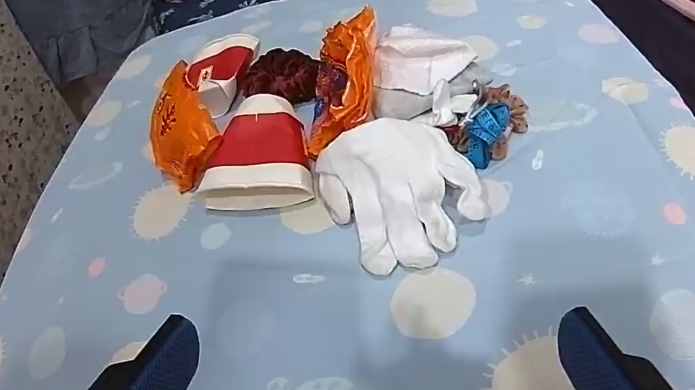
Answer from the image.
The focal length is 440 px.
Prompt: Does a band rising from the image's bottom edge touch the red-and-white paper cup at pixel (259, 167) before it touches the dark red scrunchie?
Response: yes

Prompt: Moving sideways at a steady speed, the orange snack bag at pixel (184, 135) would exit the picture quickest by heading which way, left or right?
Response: left

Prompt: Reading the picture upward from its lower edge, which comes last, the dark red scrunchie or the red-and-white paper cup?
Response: the dark red scrunchie

